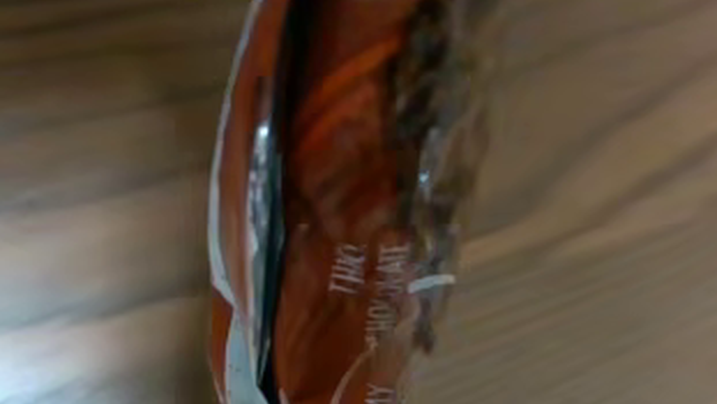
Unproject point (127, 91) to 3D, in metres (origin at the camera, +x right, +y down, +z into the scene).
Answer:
(-0.049, -0.024, 0.156)

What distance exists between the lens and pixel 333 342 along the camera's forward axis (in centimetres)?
7.5

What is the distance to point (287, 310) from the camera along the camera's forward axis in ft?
0.25

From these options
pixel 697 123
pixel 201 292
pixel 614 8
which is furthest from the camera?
pixel 697 123

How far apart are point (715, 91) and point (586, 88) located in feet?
0.17

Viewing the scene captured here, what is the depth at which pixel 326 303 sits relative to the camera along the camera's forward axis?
76mm

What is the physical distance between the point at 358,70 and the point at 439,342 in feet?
0.45

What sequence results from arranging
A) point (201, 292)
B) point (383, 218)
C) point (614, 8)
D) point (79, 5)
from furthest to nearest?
1. point (614, 8)
2. point (201, 292)
3. point (79, 5)
4. point (383, 218)

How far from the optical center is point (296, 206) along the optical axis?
7.8cm

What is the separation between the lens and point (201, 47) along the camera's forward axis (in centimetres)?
16.2

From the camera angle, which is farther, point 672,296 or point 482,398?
point 672,296

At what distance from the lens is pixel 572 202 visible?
0.22 meters

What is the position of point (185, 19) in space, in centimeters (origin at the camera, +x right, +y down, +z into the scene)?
(-3.8, -3.9, 16.0)

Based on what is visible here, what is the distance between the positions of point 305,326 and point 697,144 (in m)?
0.20

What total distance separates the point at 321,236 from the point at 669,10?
0.18 meters

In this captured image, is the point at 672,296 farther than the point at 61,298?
Yes

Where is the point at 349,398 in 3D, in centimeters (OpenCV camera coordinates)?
(-0.1, 1.9, 7.5)

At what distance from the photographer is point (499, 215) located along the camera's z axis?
0.21 metres

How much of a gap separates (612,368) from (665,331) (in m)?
0.02

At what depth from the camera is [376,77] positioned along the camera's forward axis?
0.256ft

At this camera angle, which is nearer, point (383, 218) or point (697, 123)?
point (383, 218)

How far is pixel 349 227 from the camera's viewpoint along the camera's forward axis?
7.7cm

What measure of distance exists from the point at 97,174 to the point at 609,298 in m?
0.16
